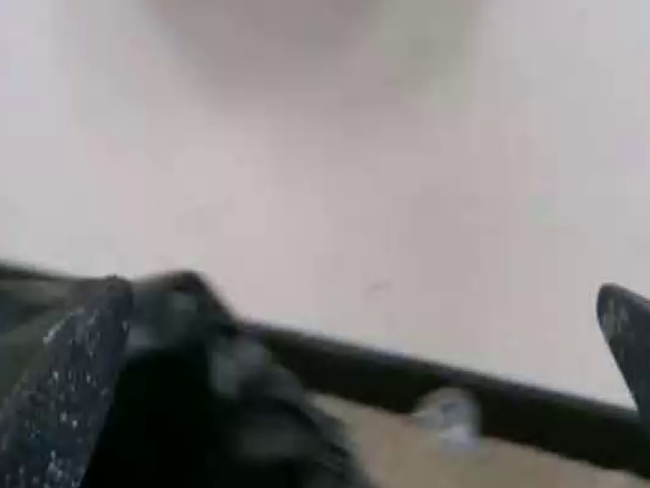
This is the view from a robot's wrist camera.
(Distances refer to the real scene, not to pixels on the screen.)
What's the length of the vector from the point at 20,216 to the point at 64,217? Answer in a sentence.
It comes to 57 mm.

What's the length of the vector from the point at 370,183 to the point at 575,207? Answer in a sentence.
It comes to 165 mm.

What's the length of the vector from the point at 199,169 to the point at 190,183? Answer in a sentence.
It comes to 16 mm.

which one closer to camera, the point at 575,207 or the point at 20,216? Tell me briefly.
The point at 575,207, it seems.

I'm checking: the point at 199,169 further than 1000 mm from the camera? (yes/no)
No

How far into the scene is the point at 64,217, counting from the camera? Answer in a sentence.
It's 625 mm away.

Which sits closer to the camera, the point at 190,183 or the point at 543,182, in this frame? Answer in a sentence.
It looks like the point at 543,182 is nearer.

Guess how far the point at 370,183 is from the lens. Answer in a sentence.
It's roughly 511 mm from the lens.

